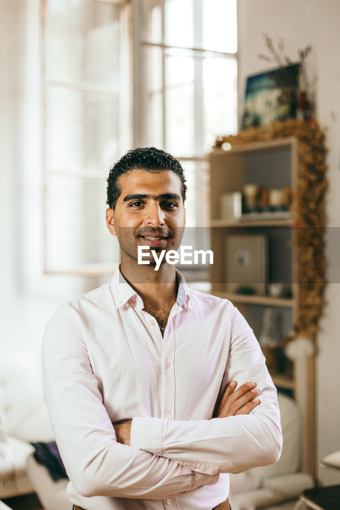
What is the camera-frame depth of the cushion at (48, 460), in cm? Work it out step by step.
Edge pixels: (42, 442), (56, 481)
Actual size parallel to the image plane ≈ 15.7 cm
Size in the image = sqrt((56 - 42)^2 + (481 - 442)^2) = 41 px
Focal length ≈ 530 px
Depth = focal length * actual size / size in the image = 530 * 15.7 / 41 = 203.0 cm
